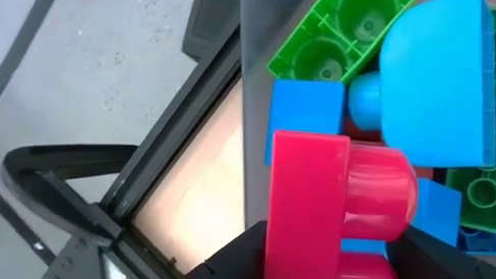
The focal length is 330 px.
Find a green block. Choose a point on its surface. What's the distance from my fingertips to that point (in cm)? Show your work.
Where the fingertips would meet: pixel (326, 230), depth: about 11.0 cm
Green block: pixel (330, 46), depth: about 14.2 cm
Forward = object depth - fingertip depth = 14.2 - 11.0 = 3.2 cm
Right of the fingertips: about 0.5 cm
Down from the fingertips: about -7.4 cm
Distance = sqrt(forward^2 + right^2 + down^2) = sqrt(3.2^2 + 0.5^2 + (-7.4)^2) = 8.1 cm
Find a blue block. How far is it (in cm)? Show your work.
Pixel: (306, 100)
Edges: (269, 119), (341, 127)
Size in the image = sqrt((341 - 269)^2 + (127 - 119)^2) = 72 px
Real size: about 3.1 cm
Distance = focal length * real size / size in the image = 330 * 3.1 / 72 = 14.2 cm
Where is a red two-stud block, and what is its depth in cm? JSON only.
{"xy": [345, 184], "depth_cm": 7.7}
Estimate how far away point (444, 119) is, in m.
0.12
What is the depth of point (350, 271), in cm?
8.7
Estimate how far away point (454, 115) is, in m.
0.12
